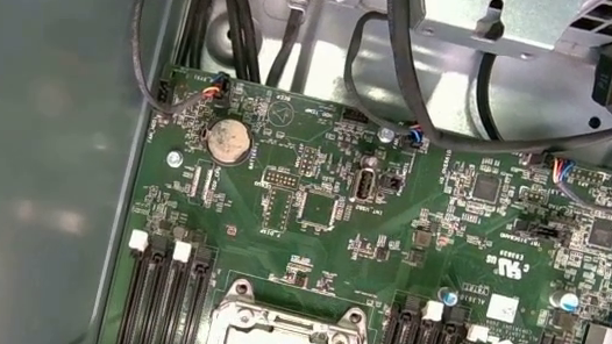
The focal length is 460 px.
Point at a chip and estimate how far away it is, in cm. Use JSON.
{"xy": [604, 231], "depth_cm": 21.3}
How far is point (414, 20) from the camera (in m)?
0.141
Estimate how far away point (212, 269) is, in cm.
22.2
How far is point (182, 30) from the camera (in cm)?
23.4
